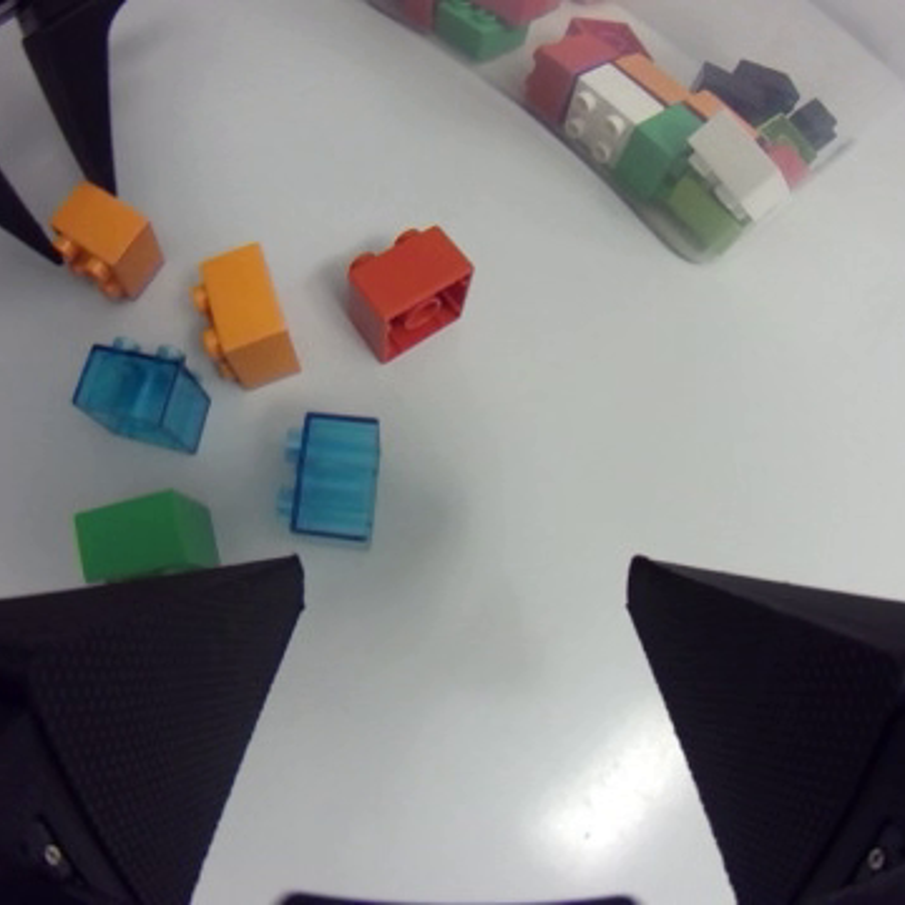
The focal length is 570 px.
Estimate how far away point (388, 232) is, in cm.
19.6
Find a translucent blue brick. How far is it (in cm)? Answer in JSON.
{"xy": [335, 448], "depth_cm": 14.0}
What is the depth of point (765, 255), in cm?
22.3
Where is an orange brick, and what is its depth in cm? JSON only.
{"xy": [106, 242], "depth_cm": 14.4}
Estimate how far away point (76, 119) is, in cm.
12.1
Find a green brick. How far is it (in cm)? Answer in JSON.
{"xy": [147, 536], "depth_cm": 12.5}
